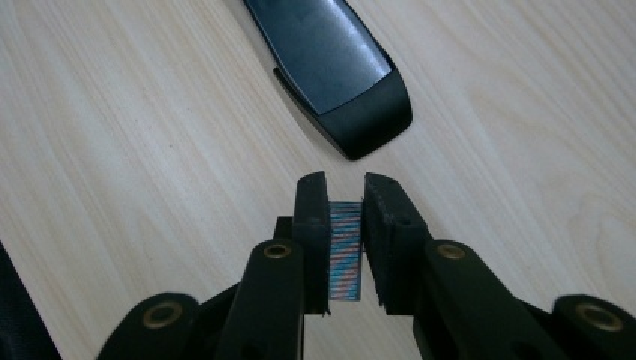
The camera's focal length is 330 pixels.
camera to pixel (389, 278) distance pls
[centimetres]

About 7.6 cm from the camera.

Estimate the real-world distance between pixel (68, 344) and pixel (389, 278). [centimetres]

17.0 cm

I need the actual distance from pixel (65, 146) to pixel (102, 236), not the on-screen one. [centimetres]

They're about 5.2 cm apart.

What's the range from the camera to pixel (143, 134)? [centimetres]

Around 17.0 cm.

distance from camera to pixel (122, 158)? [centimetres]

The depth is 16.8 cm.

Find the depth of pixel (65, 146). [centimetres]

It's 16.9 cm away.

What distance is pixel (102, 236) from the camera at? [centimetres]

The camera is 16.3 cm from pixel (102, 236).

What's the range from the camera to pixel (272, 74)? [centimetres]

Depth: 17.2 cm.

